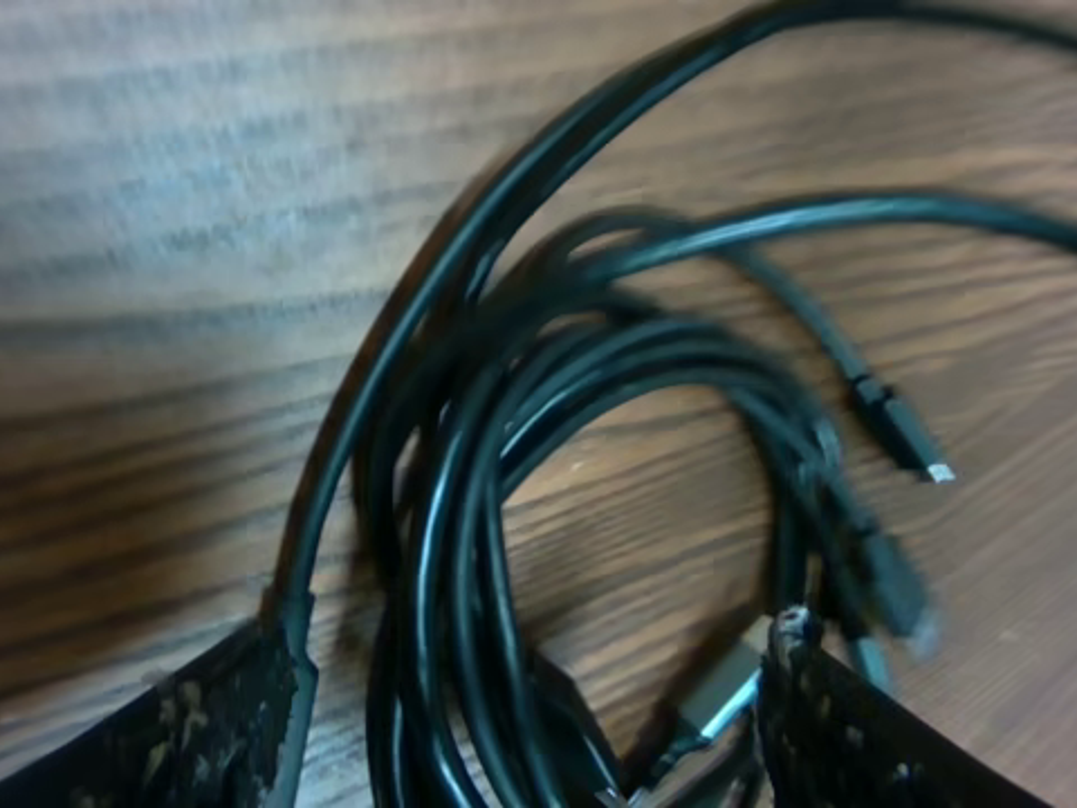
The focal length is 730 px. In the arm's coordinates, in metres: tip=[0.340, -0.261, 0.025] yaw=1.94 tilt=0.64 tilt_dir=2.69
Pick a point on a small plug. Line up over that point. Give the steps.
Small plug: at (889, 418)
Where the gripper would land: (462, 615)
Error right in the image ≈ 0.114 m
Error up in the image ≈ 0.029 m
Image right, in the arm's axes = (cos(yaw), sin(yaw)) = (cos(1.94), sin(1.94)) = (-0.361, 0.933)
Image up, in the arm's axes = (-sin(yaw), cos(yaw)) = (-0.933, -0.361)
Move = error right × image right + error up × image up = 0.114 × (-0.361, 0.933) + 0.029 × (-0.933, -0.361) = (-0.068, 0.096) m
Goal = tip + move = (0.340, -0.261) + (-0.068, 0.096) = (0.272, -0.165) m
Distance to move = √((-0.068)² + 0.096²) = 0.118 m
Lined up to begin with (within 0.02 m)? 0.118 ≥ 0.02, so no
